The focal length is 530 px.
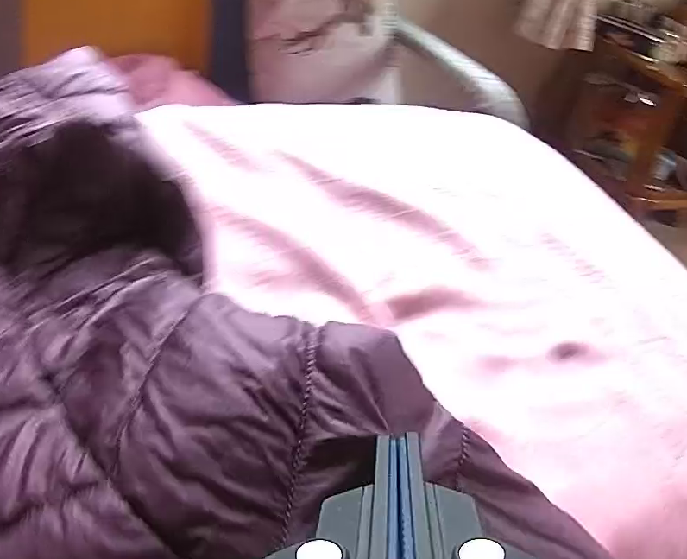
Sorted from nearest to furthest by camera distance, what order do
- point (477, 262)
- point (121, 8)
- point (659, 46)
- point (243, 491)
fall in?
1. point (243, 491)
2. point (477, 262)
3. point (121, 8)
4. point (659, 46)

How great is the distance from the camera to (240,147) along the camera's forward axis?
1.404ft

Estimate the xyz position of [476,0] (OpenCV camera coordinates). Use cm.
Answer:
(38.5, -85.3, 142.9)

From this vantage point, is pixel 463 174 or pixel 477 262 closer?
pixel 477 262

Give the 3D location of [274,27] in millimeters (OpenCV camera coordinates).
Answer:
(-139, -486, 945)

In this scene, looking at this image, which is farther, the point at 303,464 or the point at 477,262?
the point at 477,262

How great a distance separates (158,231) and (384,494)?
203 millimetres

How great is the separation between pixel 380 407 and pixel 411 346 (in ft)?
0.457

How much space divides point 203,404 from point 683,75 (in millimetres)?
1823

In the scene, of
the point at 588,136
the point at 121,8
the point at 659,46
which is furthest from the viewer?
the point at 588,136

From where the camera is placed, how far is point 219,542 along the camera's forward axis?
0.125 metres

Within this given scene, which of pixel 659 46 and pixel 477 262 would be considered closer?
pixel 477 262

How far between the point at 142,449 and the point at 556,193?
406 mm

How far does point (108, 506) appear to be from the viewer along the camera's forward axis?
5.19 inches

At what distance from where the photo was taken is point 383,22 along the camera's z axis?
1013 millimetres

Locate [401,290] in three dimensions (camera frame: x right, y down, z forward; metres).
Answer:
(0.034, 0.006, 0.310)

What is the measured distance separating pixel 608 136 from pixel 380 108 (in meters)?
1.409

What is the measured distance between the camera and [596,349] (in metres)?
0.284

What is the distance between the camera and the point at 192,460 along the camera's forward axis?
13.7cm

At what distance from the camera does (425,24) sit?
4.669 feet

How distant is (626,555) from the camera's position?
18.5cm

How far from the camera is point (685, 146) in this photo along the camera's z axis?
1661 millimetres

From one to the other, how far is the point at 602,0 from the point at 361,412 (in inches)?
77.17
